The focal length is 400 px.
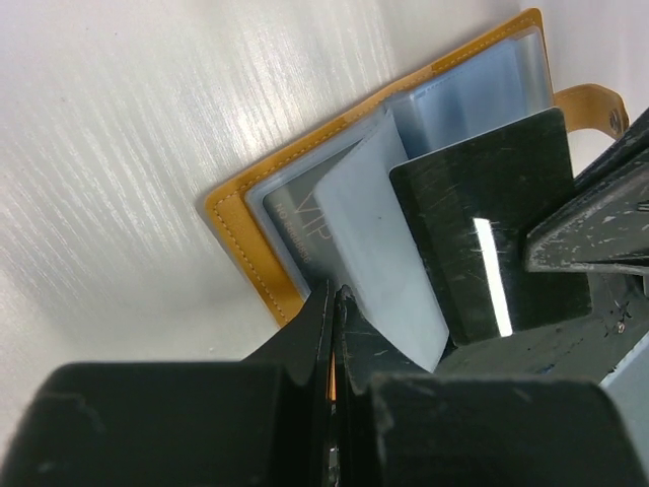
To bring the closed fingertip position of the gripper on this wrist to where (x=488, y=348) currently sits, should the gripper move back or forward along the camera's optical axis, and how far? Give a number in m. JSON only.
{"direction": "forward", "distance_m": 0.067}

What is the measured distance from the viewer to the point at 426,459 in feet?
0.096

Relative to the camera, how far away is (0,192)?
0.104 meters

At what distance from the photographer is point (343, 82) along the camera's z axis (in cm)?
14.4

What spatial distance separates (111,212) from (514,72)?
168 millimetres

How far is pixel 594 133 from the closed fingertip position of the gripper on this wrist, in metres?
0.187

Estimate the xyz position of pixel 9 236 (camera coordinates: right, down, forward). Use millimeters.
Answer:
(-88, -2, 107)

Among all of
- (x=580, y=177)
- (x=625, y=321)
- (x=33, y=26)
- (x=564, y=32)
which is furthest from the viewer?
(x=625, y=321)

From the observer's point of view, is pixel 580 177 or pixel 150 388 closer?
pixel 150 388

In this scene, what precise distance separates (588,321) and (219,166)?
0.831ft

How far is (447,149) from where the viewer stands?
0.123 meters

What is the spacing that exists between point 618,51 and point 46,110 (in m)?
0.274

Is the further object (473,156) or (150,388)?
(473,156)

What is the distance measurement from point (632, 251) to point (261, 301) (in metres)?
0.127

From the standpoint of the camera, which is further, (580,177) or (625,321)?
(625,321)

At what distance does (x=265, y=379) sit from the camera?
3.3 cm

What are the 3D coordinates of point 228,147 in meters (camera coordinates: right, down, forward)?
(-0.033, -0.032, 0.130)

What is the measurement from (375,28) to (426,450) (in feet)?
0.493

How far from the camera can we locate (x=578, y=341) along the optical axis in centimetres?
25.6

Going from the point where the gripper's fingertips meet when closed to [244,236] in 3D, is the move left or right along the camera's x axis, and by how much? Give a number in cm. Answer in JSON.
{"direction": "left", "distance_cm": 3.0}

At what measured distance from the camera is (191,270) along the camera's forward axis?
133 millimetres

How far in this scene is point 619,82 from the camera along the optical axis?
226mm

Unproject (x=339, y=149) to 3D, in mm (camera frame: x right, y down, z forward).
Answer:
(3, -34, 142)

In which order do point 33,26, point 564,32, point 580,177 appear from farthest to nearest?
point 564,32, point 580,177, point 33,26

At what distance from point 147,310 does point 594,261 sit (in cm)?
14.9

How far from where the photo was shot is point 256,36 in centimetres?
12.6

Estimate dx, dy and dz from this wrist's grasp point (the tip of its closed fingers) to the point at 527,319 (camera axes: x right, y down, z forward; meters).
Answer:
(0.075, 0.009, 0.001)
